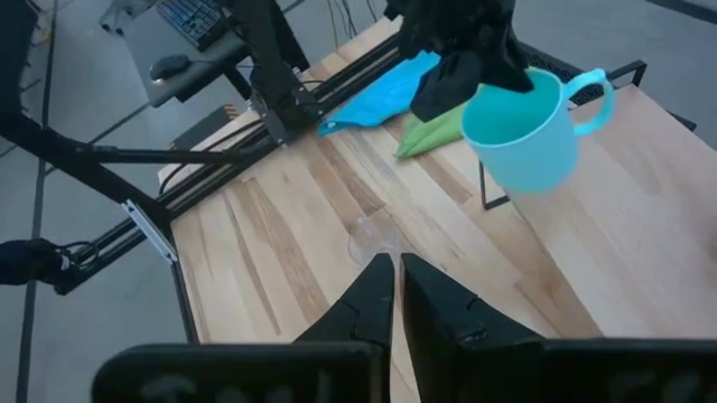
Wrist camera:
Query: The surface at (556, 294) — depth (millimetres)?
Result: 487 millimetres
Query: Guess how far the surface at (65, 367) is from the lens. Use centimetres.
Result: 189.5 centimetres
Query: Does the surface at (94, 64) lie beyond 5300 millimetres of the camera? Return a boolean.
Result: false
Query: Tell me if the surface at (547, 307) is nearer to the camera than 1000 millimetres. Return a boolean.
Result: true
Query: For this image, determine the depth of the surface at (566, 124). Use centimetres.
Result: 30.0 centimetres
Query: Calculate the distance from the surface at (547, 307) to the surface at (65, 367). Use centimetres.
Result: 239.7 centimetres
